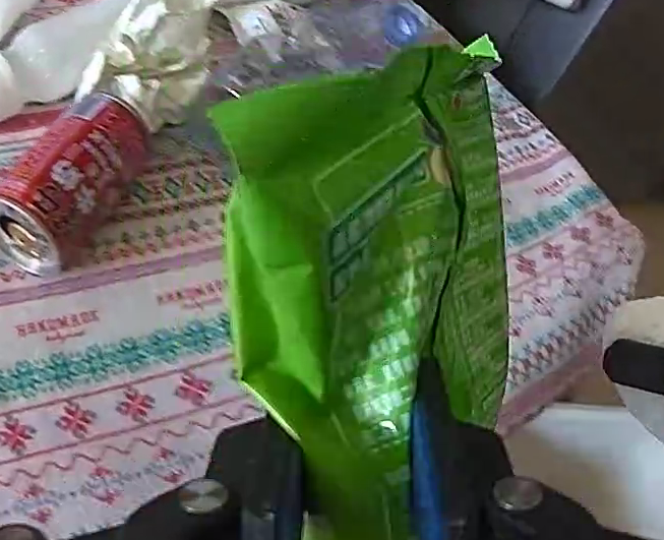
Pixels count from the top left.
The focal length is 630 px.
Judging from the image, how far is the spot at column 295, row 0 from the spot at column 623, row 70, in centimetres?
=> Roughly 37.8 centimetres in a straight line.
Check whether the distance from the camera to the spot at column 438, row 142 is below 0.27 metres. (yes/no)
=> Yes
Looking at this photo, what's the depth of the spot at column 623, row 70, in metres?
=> It's 0.603 metres away.
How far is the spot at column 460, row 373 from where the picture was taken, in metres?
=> Roughly 0.126 metres.
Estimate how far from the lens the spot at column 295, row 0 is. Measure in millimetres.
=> The camera is 453 millimetres from the spot at column 295, row 0.
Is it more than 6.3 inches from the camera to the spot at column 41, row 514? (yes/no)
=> Yes
